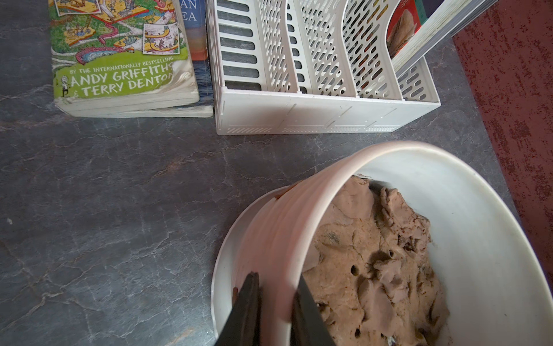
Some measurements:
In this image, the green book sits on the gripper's left.
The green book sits 205 mm from the camera.
